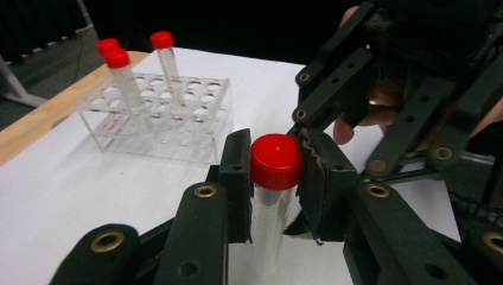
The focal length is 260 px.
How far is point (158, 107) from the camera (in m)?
0.277
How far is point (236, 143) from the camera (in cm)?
9.1
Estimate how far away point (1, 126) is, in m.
1.305
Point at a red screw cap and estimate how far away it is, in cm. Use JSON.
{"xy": [118, 61], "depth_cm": 23.6}
